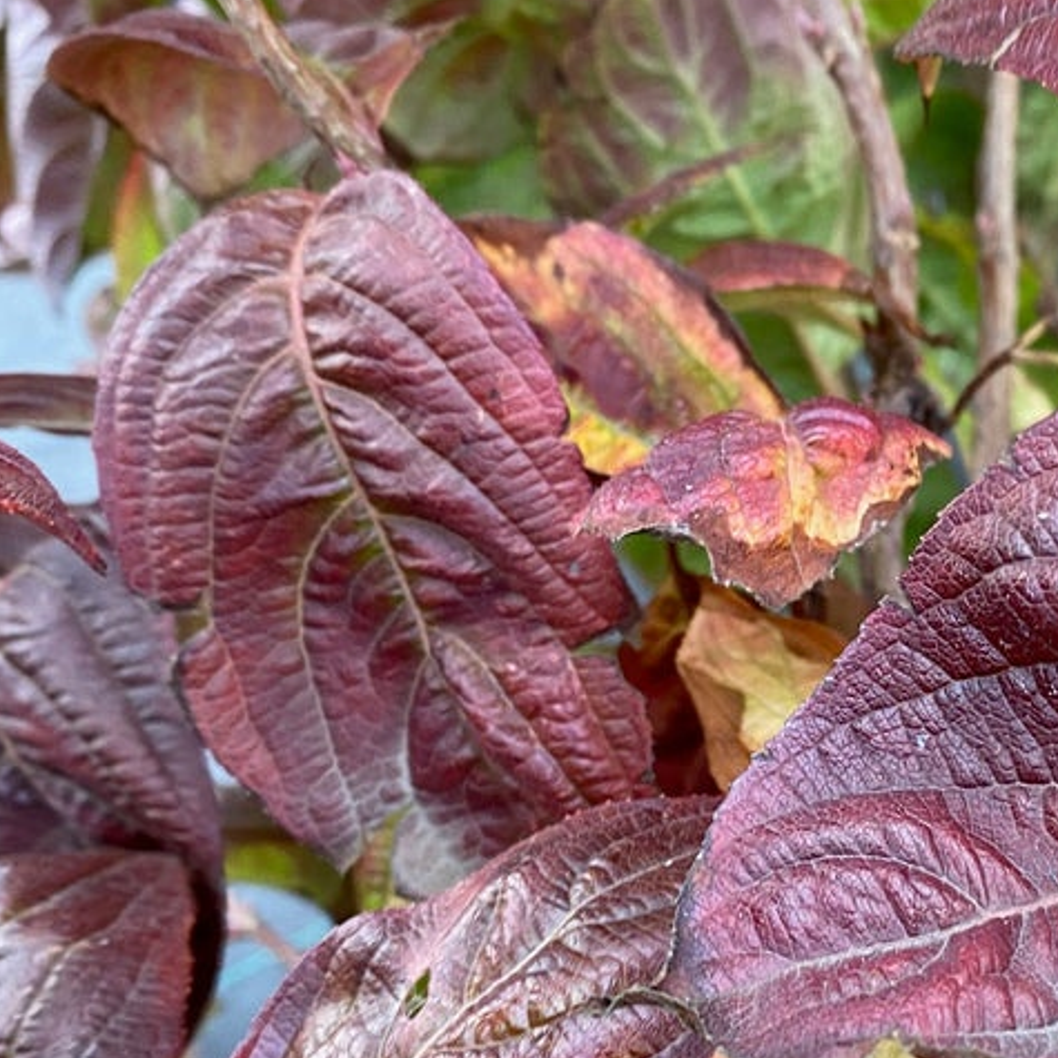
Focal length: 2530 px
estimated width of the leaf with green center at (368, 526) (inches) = 1.7
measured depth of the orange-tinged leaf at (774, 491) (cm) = 23.1
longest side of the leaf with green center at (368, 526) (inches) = 2.7
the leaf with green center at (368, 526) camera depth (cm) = 24.9
